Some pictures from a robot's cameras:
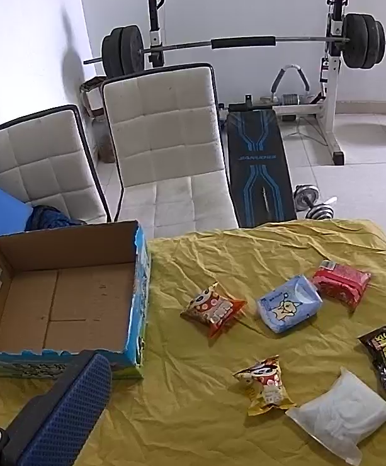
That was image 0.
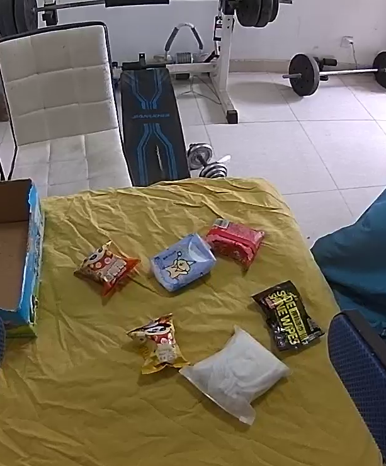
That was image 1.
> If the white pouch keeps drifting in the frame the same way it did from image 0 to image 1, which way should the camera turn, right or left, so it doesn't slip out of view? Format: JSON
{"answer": "left"}
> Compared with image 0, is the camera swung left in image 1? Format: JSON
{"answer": "no"}
